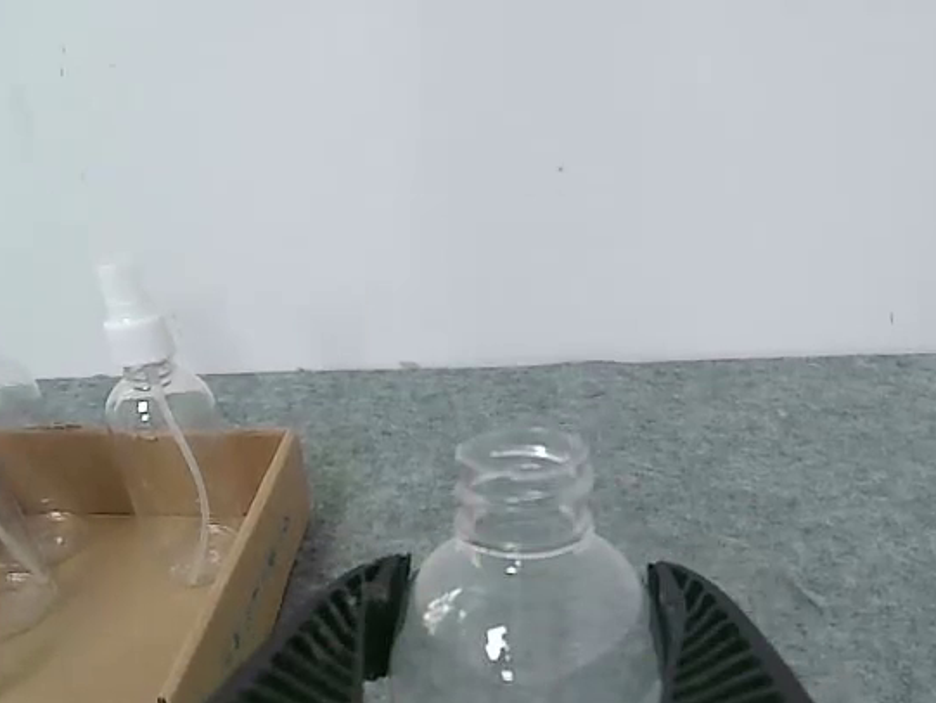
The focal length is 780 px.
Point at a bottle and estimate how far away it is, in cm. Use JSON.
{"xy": [525, 674], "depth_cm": 10.9}
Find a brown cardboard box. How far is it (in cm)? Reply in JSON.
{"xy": [134, 648], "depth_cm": 32.2}
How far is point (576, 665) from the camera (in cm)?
11.0
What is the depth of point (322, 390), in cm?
48.4
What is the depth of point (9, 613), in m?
0.33
